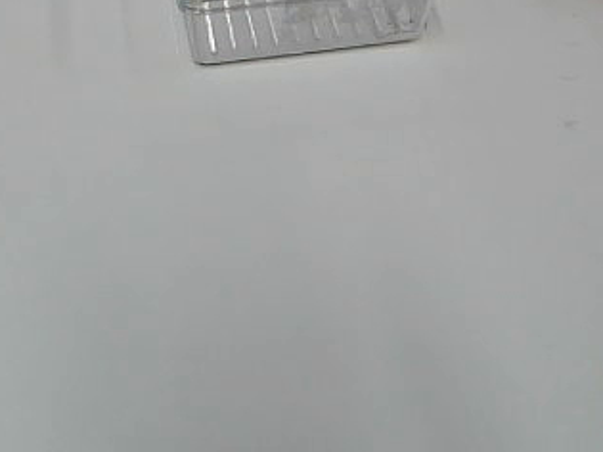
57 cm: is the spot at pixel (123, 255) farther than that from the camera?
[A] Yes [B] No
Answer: B
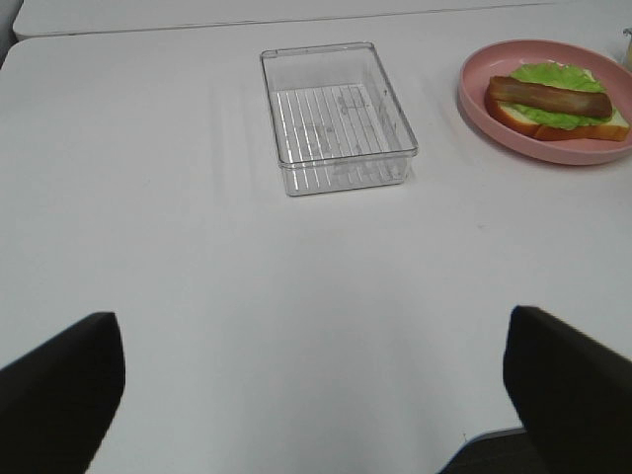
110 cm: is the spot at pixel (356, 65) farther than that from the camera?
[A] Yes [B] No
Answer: B
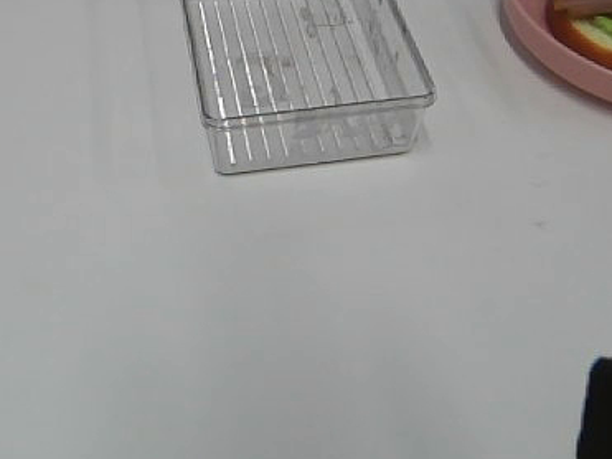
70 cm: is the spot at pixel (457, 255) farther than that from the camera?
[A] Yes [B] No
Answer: B
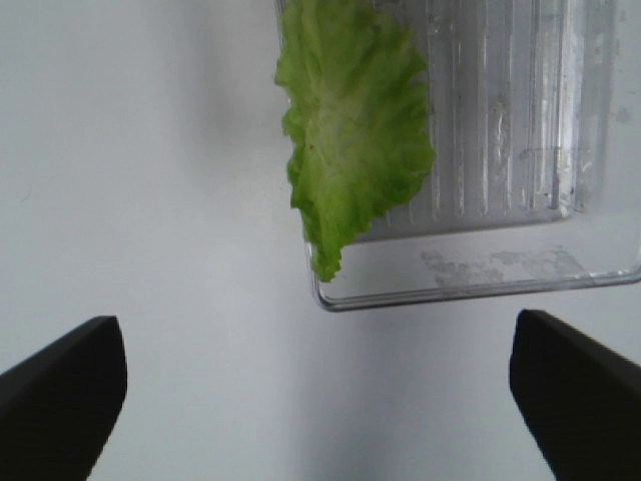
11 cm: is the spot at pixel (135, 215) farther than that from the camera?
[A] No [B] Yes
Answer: B
